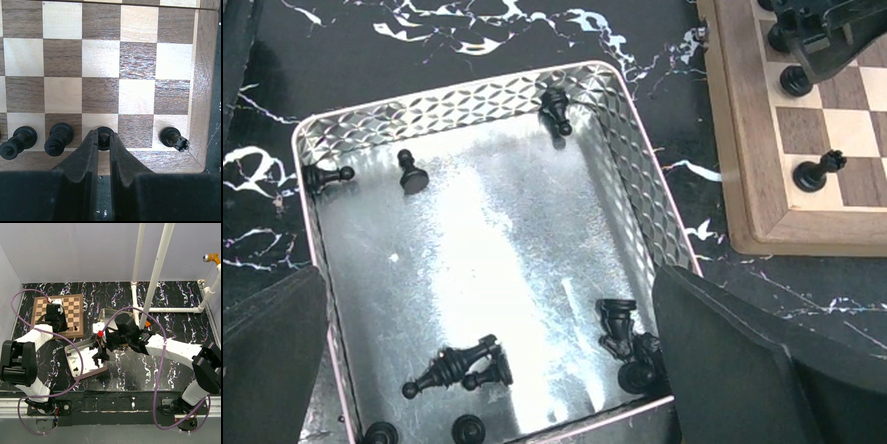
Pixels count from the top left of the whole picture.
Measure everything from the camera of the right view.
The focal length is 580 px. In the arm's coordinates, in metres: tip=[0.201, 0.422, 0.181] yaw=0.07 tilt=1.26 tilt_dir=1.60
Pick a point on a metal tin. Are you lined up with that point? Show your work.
Metal tin: pixel (452, 95)
Going straight down, the gripper lands at: (457, 353)
Offset right in the image ≈ -0.006 m
Offset up in the image ≈ 0.126 m
Image right, in the arm's axes = (cos(yaw), sin(yaw)) = (cos(0.07), sin(0.07)) = (0.998, 0.070)
Image up, in the arm's axes = (-sin(yaw), cos(yaw)) = (-0.070, 0.998)
Move = offset right × image right + offset up × image up = -0.006 × (0.998, 0.070) + 0.126 × (-0.070, 0.998) = (-0.015, 0.125) m
New position = tip + move = (0.201, 0.422) + (-0.015, 0.125) = (0.186, 0.547) m
Length of the move = √((-0.015)² + 0.125²) = 0.126 m
Lined up (within 0.02 m)? 0.126 ≥ 0.02, so no
